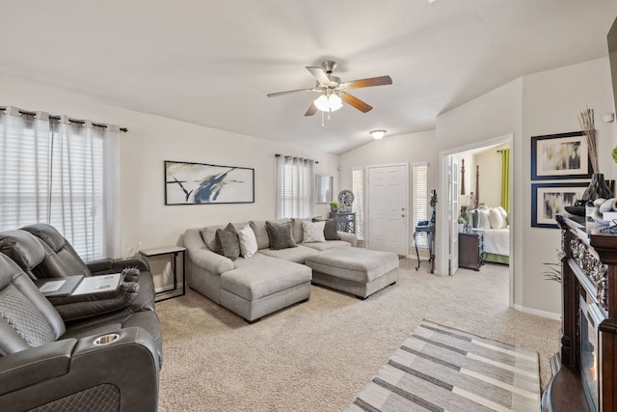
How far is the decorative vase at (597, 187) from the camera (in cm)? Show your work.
Edge pixels: (581, 196), (614, 196)
Physical size ≈ 19.3 cm
Size in the image = 614 - 581 = 33 px
Focal length ≈ 270 px
Distance = focal length × physical size / size in the image = 270 × 19.3 / 33 = 157.9 cm
